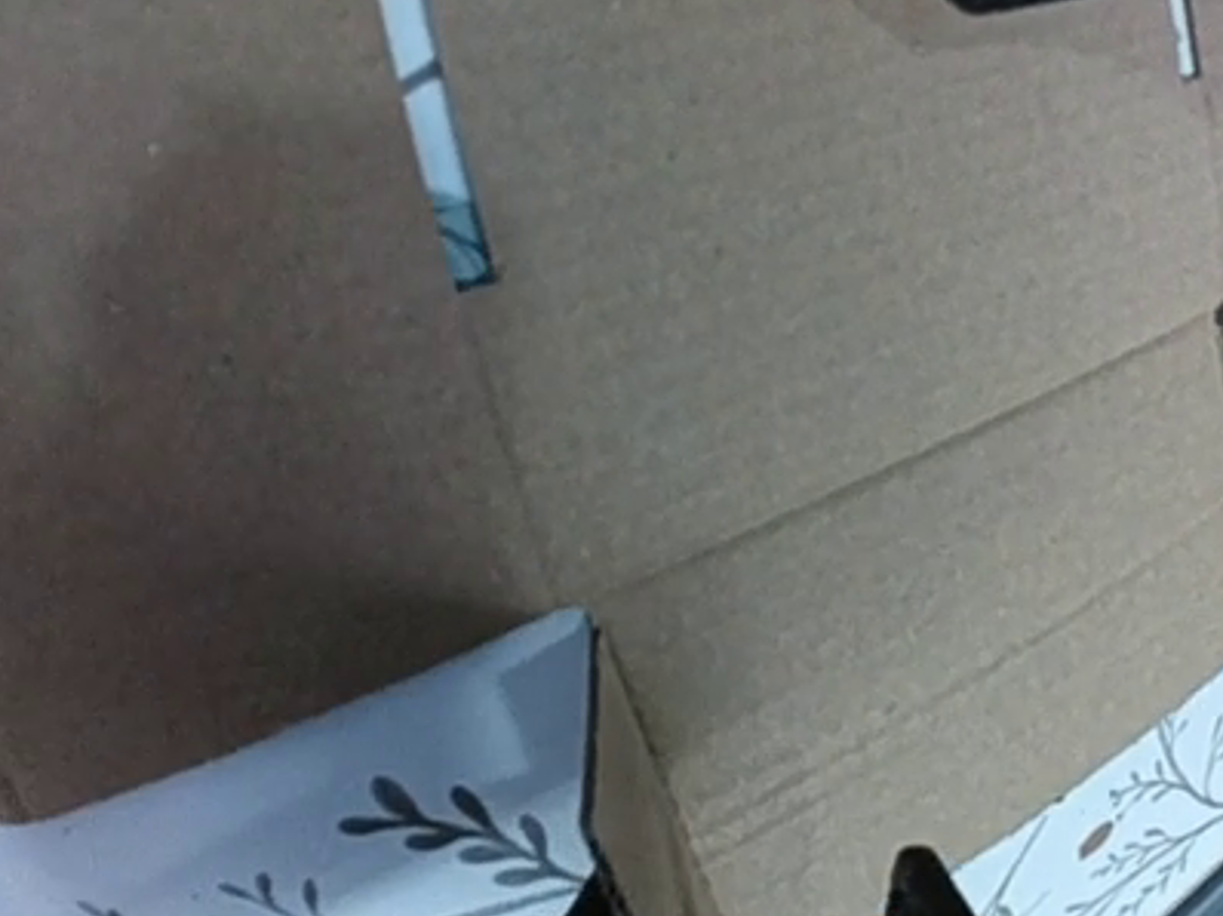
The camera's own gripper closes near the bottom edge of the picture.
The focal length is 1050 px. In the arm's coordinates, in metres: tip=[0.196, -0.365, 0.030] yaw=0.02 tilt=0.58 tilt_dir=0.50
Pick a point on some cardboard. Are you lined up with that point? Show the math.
Cardboard: pixel (843, 385)
Going straight down, the gripper lands at: (665, 778)
Error right in the picture ≈ 0.024 m
Error up in the picture ≈ 0.044 m
Picture right, in the arm's axes = (cos(yaw), sin(yaw)) = (cos(0.02), sin(0.02)) = (1.000, 0.020)
Picture up, in the arm's axes = (-sin(yaw), cos(yaw)) = (-0.020, 1.000)
Move = error right · picture right + error up · picture up = 0.024 · (1.000, 0.020) + 0.044 · (-0.020, 1.000) = (0.023, 0.044) m
Target = tip + move = (0.196, -0.365) + (0.023, 0.044) = (0.219, -0.321) m
Length of the move = √(0.023² + 0.044²) = 0.050 m
Lined up (within 0.02 m)? 0.050 ≥ 0.02, so no
